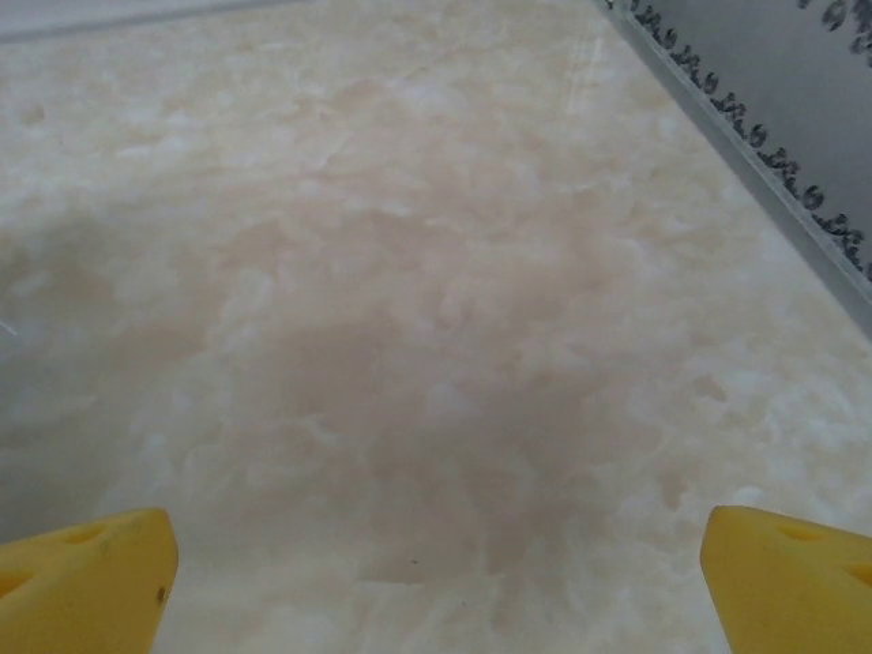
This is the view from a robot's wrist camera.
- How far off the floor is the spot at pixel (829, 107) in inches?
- 0.6 inches.
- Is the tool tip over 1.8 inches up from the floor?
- Yes.
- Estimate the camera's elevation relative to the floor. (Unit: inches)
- 7.9 inches.
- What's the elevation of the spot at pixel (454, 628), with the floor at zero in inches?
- 0.0 inches.
